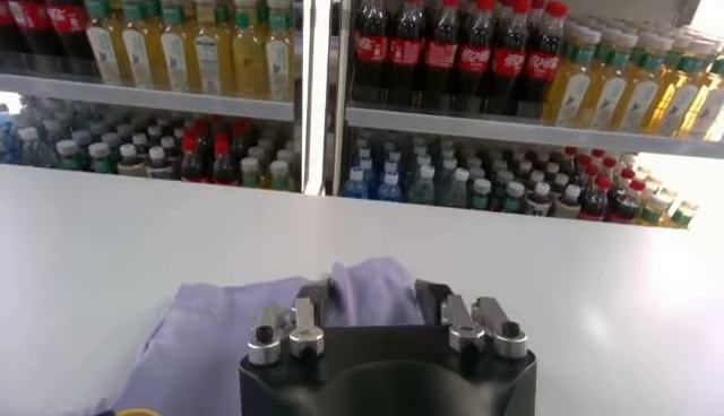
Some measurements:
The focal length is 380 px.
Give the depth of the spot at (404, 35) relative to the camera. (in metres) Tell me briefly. Roughly 0.620 m.
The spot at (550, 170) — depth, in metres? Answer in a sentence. The spot at (550, 170) sits about 0.839 m away.
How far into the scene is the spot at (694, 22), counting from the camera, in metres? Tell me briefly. Looks like 0.738 m.
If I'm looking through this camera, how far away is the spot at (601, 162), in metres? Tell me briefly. Around 0.850 m.
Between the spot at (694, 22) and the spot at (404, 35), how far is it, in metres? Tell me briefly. Looks like 0.602 m.
